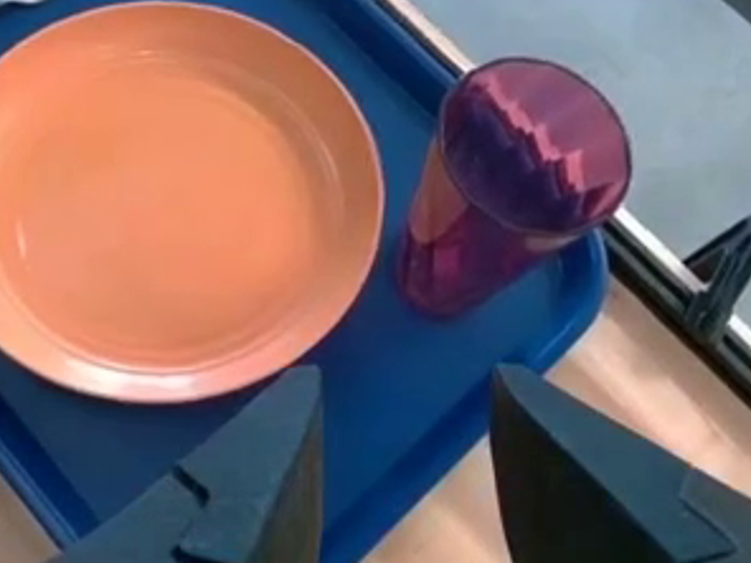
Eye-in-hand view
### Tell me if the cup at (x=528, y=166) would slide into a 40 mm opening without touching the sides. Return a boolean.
false

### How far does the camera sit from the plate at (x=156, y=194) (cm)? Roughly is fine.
I'd estimate 49 cm.

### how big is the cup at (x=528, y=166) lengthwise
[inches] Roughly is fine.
About 5 in, I think.

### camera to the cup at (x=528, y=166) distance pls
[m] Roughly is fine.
Depth: 0.36 m.

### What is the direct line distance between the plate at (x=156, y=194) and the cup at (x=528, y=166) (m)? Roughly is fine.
The distance is about 0.23 m.

